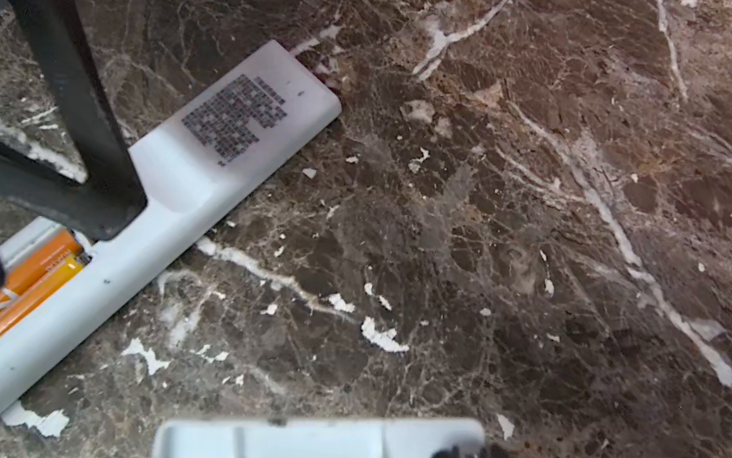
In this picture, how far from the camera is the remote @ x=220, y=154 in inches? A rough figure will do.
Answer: 10 inches
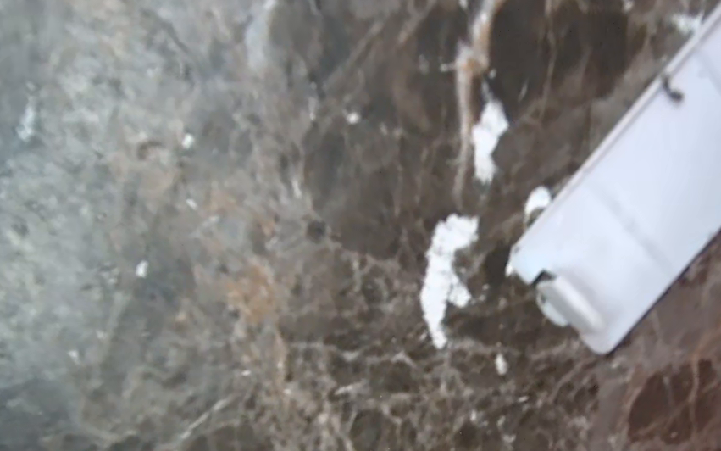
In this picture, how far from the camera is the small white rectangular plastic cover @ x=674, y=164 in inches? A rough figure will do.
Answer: 4 inches
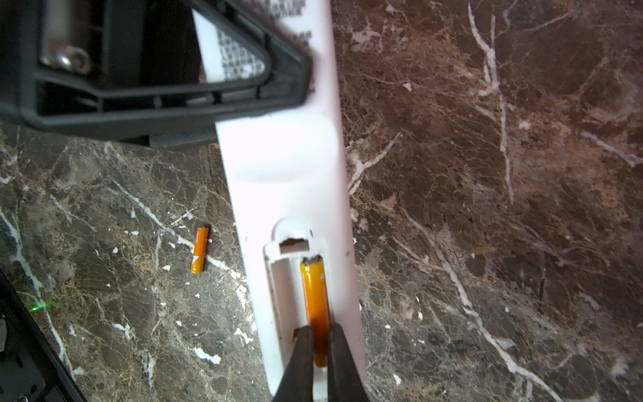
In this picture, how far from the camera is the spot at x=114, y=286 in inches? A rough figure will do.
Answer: 10 inches
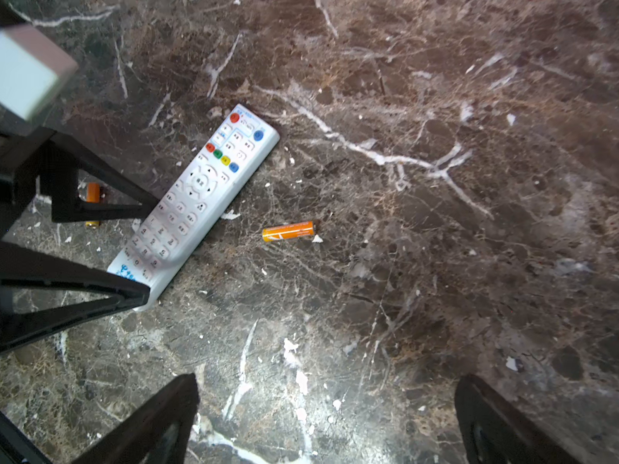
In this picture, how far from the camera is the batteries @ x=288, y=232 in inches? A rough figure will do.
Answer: 8 inches
